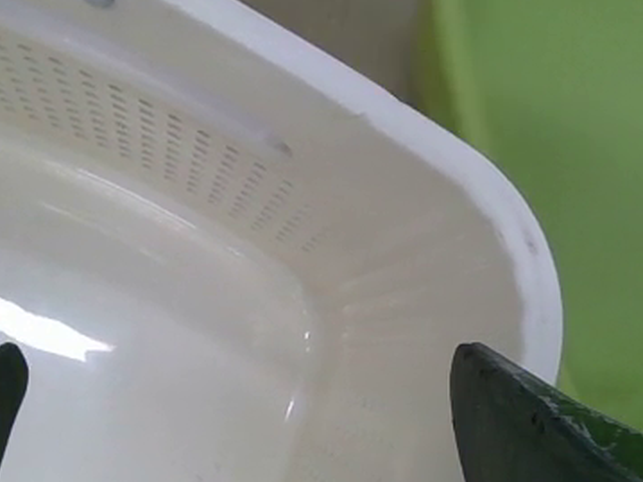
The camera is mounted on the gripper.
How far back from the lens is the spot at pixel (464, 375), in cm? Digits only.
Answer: 14.0
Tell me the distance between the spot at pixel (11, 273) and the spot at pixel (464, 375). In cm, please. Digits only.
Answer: 25.5
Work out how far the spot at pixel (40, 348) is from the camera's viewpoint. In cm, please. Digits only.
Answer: 33.3
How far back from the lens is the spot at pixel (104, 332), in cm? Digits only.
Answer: 33.9
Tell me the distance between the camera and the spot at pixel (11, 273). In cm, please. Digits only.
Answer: 33.5
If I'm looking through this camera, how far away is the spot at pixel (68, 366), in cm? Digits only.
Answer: 33.4
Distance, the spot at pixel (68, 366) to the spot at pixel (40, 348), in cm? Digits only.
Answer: 1.5
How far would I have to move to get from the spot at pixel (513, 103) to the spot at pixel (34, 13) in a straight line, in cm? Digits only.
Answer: 24.9
